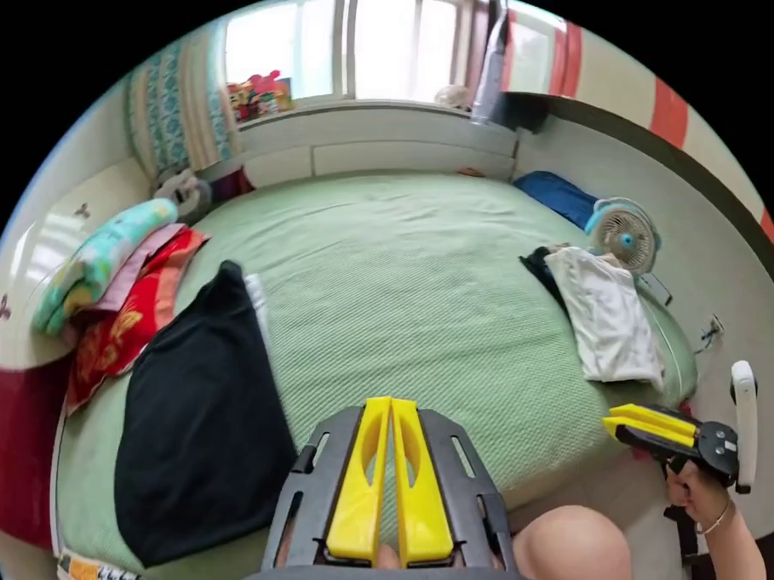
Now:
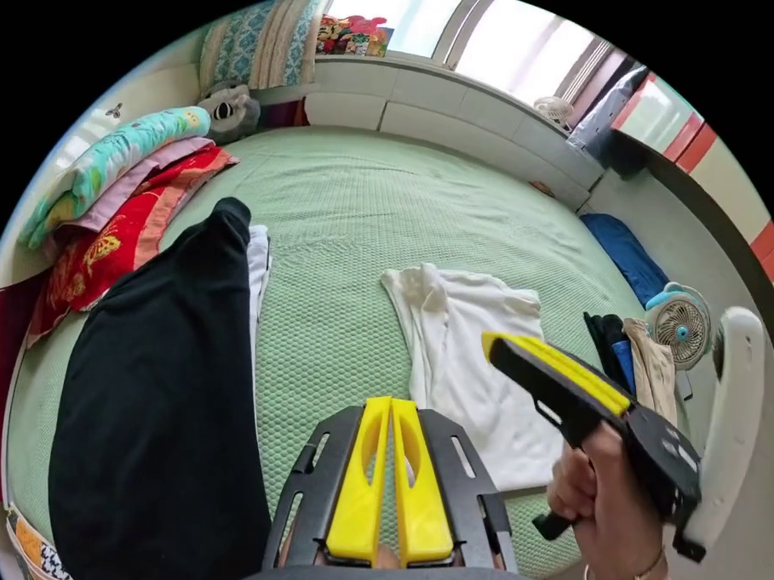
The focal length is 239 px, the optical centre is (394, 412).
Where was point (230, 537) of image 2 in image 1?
[268, 461]
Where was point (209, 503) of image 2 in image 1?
[252, 440]
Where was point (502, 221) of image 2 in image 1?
[433, 215]
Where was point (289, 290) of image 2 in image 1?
[283, 311]
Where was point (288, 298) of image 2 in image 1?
[283, 316]
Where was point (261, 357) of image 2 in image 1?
[274, 355]
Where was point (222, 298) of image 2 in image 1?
[242, 318]
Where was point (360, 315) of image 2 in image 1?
[334, 312]
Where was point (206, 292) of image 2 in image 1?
[230, 318]
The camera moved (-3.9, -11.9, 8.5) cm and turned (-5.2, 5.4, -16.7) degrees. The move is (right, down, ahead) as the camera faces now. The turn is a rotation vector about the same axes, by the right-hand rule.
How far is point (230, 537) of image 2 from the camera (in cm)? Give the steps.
Match in image 1: (268, 461)
Lens distortion: too large to triangulate
Depth by eye ≈ 15.7 cm
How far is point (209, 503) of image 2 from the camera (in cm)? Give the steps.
Match in image 1: (252, 440)
Lens distortion: too large to triangulate
Depth by eye ≈ 15.5 cm
